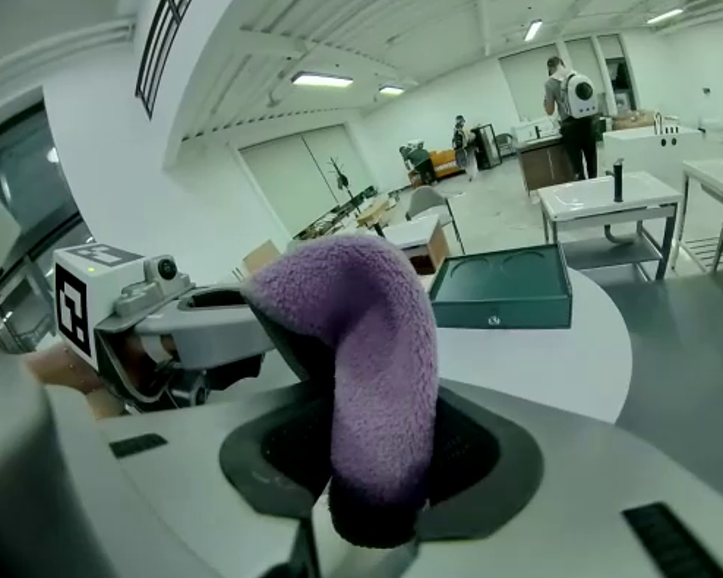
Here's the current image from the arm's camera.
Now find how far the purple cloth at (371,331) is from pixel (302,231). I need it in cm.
444.6
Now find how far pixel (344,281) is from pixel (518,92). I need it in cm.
661.4
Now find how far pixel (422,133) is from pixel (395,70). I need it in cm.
189.0
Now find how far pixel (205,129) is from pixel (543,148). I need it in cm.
479.3
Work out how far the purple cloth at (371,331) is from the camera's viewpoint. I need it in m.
0.075
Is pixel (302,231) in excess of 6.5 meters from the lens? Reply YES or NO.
NO
